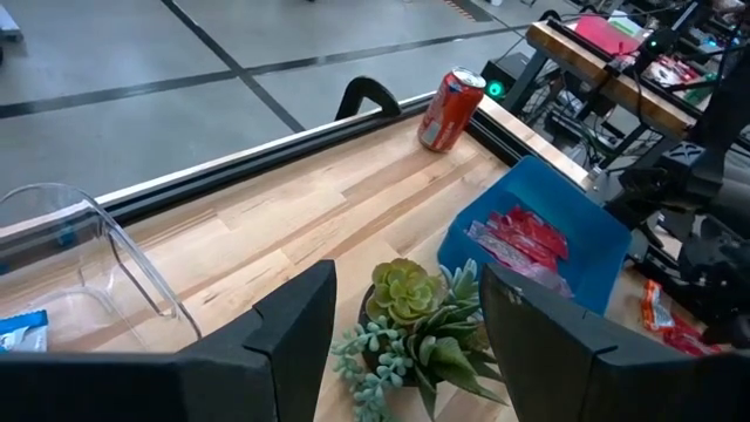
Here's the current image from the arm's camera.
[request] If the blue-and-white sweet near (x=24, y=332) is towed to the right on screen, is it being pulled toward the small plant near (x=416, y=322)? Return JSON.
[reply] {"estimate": "yes"}
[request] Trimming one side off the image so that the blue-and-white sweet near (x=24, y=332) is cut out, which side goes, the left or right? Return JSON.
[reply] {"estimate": "left"}
